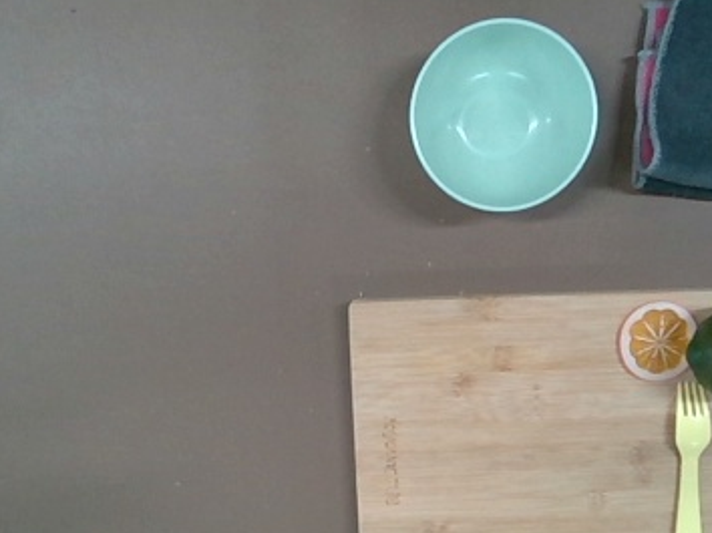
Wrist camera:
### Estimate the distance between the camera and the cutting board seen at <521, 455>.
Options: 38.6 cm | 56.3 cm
56.3 cm

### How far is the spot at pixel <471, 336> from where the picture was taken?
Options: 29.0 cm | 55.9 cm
55.9 cm

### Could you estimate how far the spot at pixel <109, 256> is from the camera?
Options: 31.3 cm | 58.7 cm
58.7 cm

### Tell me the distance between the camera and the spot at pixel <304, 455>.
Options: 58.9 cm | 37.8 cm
58.9 cm

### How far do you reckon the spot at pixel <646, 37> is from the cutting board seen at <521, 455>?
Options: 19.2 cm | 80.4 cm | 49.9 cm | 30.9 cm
30.9 cm

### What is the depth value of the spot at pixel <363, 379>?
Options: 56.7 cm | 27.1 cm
56.7 cm

